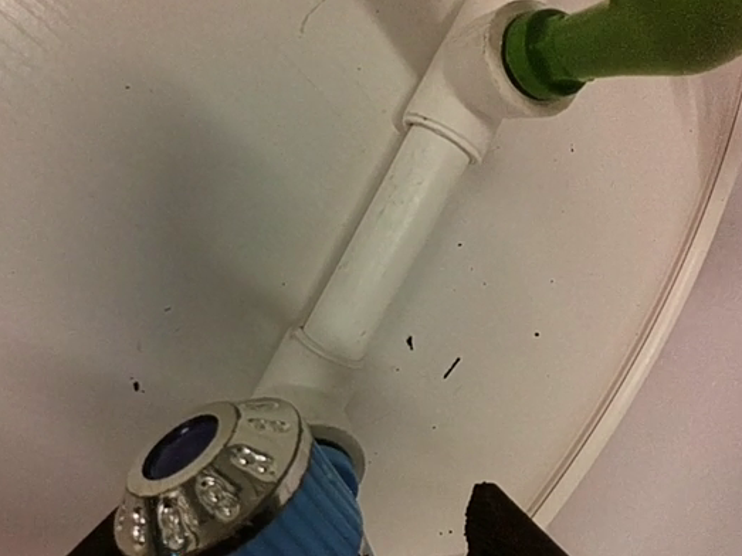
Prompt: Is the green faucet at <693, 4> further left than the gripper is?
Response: No.

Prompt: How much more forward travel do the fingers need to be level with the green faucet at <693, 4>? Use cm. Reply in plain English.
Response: The approach-axis offset between the TCP and the green faucet at <693, 4> is 1.5 cm.

